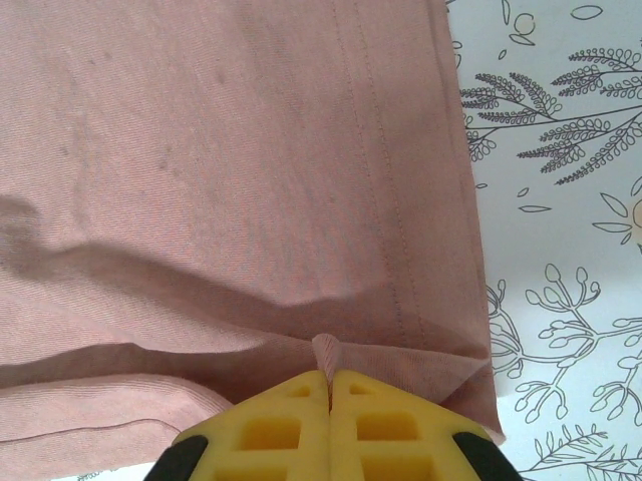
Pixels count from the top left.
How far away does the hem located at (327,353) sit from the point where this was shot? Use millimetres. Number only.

113

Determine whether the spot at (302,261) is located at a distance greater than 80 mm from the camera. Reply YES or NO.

YES.

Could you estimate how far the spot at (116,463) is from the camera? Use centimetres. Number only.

14.6

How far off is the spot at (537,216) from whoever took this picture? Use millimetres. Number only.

120

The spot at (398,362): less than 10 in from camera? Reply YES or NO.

YES.

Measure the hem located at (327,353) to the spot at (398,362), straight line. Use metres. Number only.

0.024

